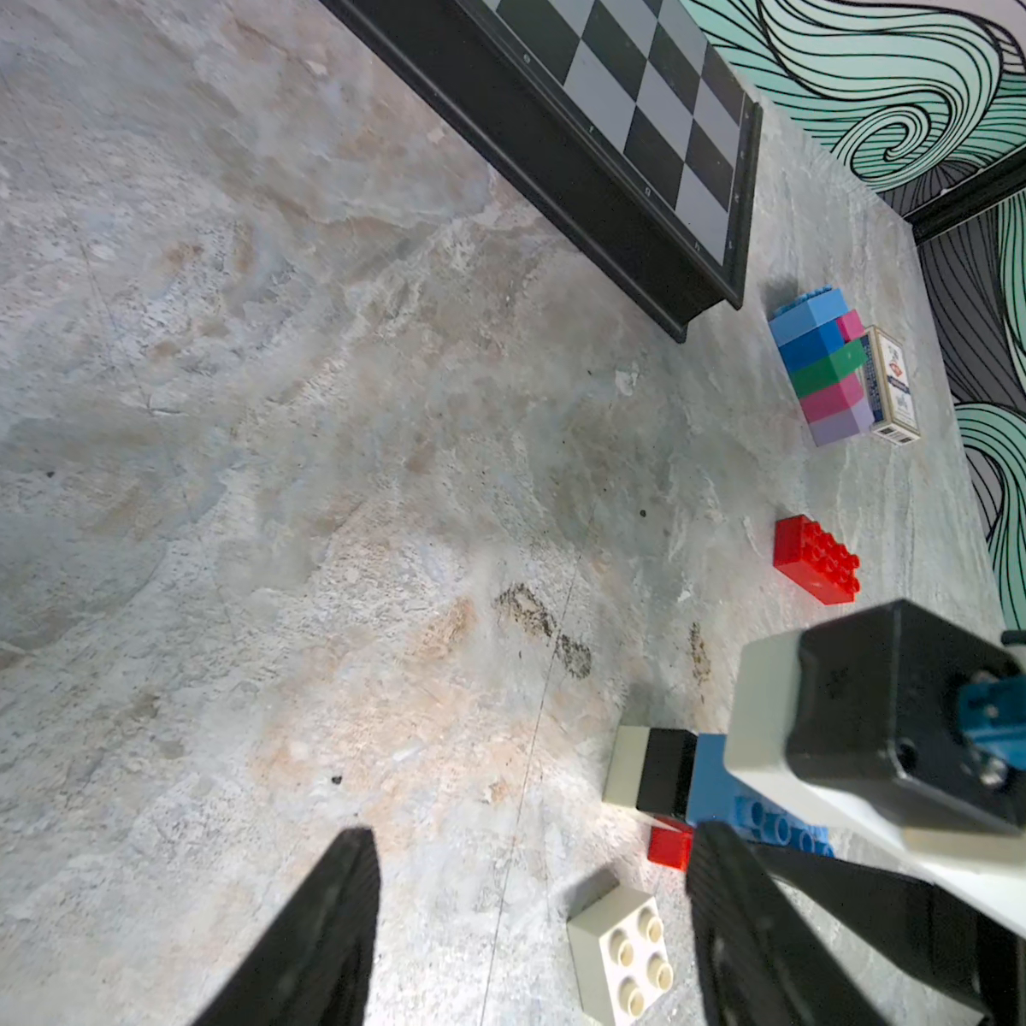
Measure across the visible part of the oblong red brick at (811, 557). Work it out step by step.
True size ≈ 6.9 cm
Edges: (774, 528), (857, 593)
Size in pixels = √((857 − 774)² + (593 − 528)²) = 105 px
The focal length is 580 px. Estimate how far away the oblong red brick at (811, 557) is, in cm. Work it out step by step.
Distance = focal length × true size ÷ size in pixels = 580 × 6.9 ÷ 105 = 38.1 cm
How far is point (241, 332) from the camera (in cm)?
19.6
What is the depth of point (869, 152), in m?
0.65
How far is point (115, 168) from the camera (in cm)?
18.3
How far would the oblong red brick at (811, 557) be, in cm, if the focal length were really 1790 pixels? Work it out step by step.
Distance = focal length × true size ÷ size in pixels = 1790 × 6.9 ÷ 105 = 117.6 cm
